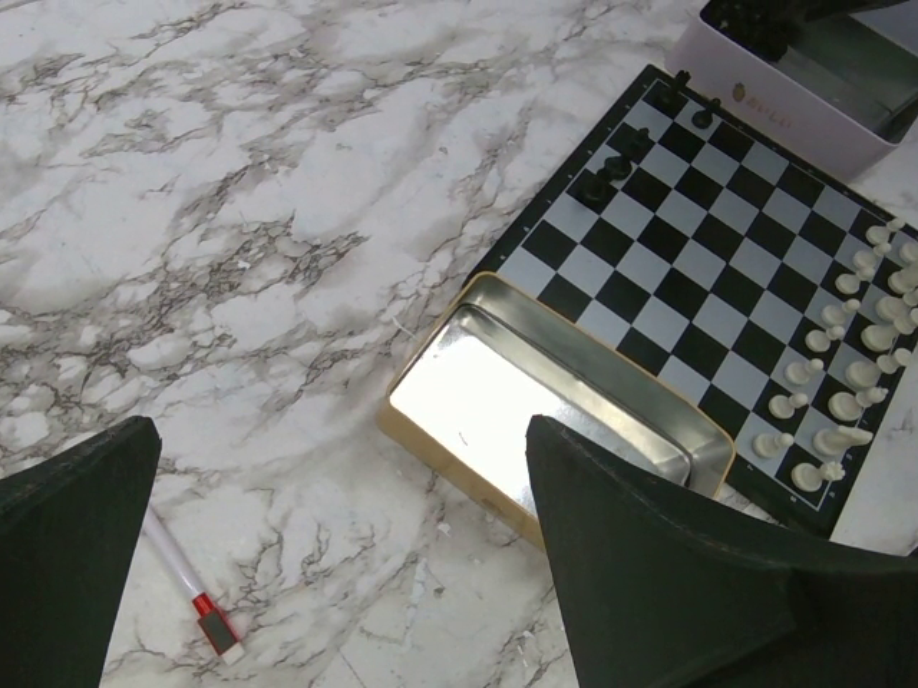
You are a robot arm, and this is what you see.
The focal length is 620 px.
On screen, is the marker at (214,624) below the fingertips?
yes

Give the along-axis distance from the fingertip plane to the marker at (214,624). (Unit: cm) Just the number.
2

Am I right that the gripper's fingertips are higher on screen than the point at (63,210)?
no

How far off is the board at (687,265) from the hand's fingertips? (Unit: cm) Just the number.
40

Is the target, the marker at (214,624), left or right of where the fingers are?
left

